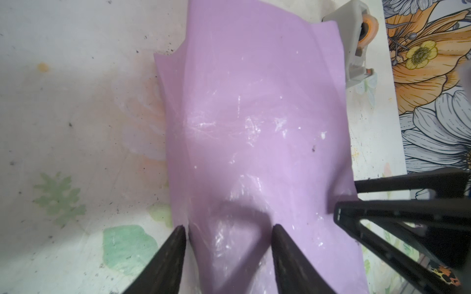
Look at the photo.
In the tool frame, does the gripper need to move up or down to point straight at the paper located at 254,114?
up
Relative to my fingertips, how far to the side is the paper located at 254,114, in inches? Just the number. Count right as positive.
0.6
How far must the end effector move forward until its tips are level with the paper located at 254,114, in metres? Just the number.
0.022
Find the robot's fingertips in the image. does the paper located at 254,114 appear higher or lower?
higher
